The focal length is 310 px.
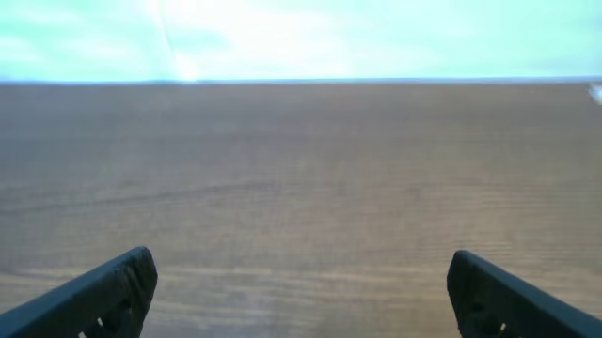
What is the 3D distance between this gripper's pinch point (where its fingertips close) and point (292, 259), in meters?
0.222

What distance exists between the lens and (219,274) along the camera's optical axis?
0.303 meters

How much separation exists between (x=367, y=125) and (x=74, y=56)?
524 millimetres

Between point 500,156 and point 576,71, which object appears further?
point 576,71

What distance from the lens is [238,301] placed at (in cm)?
28.4

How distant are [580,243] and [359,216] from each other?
0.231 metres

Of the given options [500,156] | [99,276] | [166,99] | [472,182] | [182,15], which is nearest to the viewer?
[99,276]

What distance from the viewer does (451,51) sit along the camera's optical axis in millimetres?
537

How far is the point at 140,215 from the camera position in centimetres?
35.5

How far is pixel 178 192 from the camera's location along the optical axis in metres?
0.380

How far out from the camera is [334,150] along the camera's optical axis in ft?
1.410

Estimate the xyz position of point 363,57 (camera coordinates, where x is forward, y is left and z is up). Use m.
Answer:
(0.546, -0.114, 0.204)

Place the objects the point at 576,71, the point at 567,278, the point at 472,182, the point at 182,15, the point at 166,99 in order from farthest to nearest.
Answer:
the point at 576,71 > the point at 166,99 > the point at 182,15 > the point at 472,182 > the point at 567,278

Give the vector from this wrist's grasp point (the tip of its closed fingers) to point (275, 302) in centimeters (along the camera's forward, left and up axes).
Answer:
(18.3, 2.3, -9.0)

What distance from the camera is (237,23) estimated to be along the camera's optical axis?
50.4 centimetres

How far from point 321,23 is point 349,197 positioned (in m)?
0.308

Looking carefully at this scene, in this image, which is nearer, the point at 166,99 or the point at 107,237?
the point at 107,237

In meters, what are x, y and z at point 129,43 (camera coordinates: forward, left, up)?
(0.526, 0.293, 0.222)

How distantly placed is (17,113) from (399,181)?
0.613 meters

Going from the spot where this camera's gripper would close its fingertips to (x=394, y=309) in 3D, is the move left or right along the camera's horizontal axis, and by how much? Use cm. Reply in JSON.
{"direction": "right", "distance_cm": 8.6}

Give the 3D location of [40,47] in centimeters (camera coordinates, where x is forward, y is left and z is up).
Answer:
(52.9, 44.7, 21.7)

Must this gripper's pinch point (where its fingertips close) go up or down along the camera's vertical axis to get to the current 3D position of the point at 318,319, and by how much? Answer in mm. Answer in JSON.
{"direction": "down", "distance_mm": 100}

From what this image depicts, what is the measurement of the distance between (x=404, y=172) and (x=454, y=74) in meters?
0.291

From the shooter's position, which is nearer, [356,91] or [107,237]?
[107,237]

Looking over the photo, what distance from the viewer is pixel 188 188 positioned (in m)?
0.385

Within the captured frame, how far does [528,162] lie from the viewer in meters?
0.408

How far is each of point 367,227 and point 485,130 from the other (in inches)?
10.55
